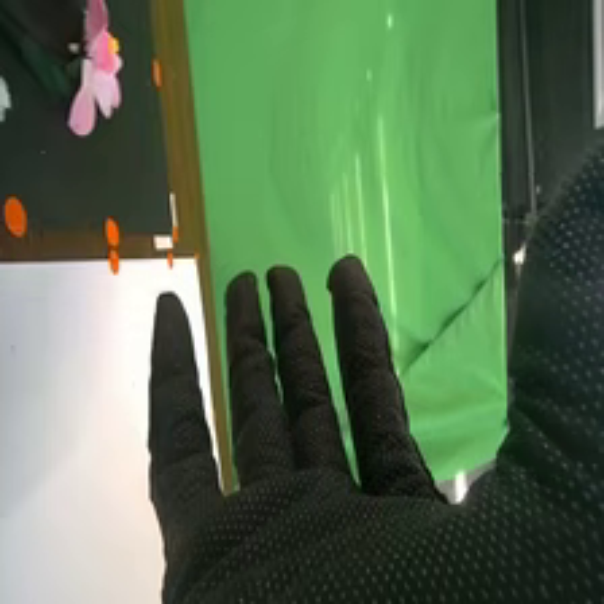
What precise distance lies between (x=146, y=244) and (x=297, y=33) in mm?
1075

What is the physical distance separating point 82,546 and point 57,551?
1.9cm

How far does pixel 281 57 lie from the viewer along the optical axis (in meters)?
1.240

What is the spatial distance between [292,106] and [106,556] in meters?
1.185

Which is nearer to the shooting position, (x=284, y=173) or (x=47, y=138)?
(x=47, y=138)

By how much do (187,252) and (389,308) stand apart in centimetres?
113.8

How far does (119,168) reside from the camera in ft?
1.006

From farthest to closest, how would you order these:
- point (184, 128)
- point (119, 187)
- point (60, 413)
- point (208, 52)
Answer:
point (208, 52) > point (184, 128) > point (119, 187) > point (60, 413)

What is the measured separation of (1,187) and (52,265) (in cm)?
3.8

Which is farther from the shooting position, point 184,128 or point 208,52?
point 208,52

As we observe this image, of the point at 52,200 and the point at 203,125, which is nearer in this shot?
the point at 52,200

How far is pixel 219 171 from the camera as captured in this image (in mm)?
1255

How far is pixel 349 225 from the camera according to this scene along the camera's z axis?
1367mm

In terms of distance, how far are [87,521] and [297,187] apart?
45.51 inches

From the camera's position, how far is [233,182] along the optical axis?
4.161ft

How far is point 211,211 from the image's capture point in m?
1.261

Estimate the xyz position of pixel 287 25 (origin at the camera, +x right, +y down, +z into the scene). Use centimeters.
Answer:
(-7.2, -62.4, 122.6)

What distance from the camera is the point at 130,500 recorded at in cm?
27.1

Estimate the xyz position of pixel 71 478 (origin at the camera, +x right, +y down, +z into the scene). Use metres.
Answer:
(-0.168, 0.072, 0.217)

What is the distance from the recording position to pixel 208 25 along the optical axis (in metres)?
1.198

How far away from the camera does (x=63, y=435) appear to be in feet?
0.703

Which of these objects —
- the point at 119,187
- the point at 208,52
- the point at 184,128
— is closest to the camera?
the point at 119,187

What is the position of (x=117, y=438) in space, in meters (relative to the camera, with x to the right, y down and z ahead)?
(-0.160, 0.066, 0.257)
